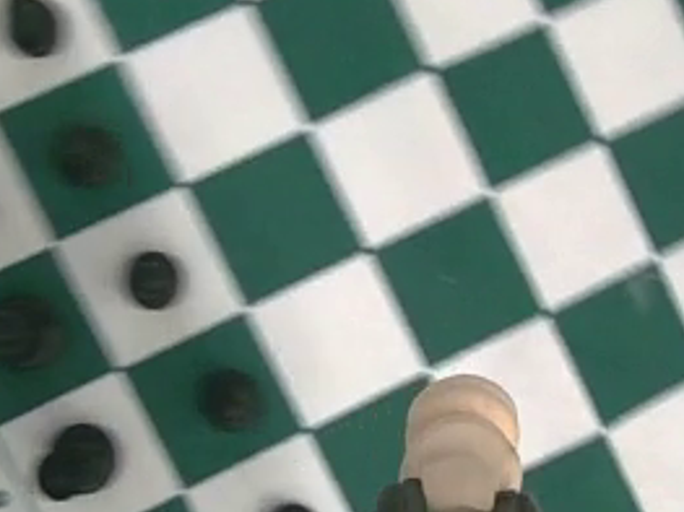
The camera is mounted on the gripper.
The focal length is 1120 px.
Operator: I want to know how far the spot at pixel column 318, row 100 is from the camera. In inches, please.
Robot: 12.3 in.
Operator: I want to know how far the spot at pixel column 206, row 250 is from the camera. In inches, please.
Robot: 12.2 in.
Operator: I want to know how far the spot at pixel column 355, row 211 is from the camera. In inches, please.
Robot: 12.2 in.
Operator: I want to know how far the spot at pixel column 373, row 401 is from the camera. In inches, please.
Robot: 12.1 in.
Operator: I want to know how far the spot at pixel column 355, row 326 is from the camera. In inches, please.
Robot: 12.2 in.
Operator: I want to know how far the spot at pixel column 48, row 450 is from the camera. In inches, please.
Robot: 11.9 in.
